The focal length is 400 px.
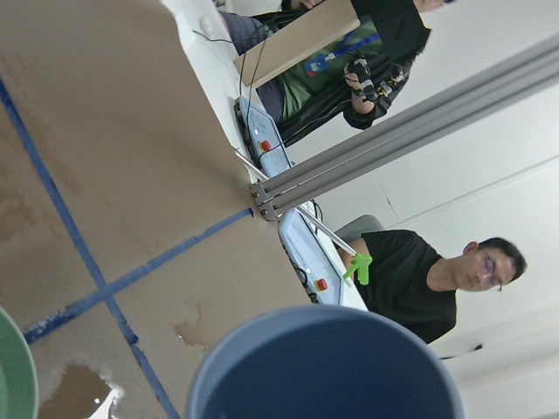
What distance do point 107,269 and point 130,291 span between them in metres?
0.029

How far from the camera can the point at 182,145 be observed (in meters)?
0.557

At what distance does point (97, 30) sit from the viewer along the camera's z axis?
0.490 metres

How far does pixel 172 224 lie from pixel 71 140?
0.450ft

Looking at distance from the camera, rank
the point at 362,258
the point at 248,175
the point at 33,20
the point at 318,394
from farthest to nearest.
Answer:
the point at 362,258 → the point at 248,175 → the point at 33,20 → the point at 318,394

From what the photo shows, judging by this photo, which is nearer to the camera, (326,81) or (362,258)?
(362,258)

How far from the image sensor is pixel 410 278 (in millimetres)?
1592

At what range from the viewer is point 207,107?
68.9 cm

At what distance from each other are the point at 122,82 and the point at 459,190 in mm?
2340

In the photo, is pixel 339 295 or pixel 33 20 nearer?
pixel 33 20

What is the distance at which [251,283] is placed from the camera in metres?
0.560

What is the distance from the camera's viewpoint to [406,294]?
1593 millimetres

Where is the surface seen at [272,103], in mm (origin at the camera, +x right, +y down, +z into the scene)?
(-29, -400, 1539)

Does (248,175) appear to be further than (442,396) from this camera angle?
Yes

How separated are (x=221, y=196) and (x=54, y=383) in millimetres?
360

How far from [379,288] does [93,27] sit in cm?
139.7

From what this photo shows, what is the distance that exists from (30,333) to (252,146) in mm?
830

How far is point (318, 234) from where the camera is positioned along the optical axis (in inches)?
49.58

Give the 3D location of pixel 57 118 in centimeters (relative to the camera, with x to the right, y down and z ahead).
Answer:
(-20.5, -8.3, 37.0)

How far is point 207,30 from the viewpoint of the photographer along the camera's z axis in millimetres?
1192

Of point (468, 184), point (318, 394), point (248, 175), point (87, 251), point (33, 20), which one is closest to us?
point (318, 394)

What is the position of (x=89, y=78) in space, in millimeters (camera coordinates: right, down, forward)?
(-207, -140, 436)

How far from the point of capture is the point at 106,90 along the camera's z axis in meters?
0.455
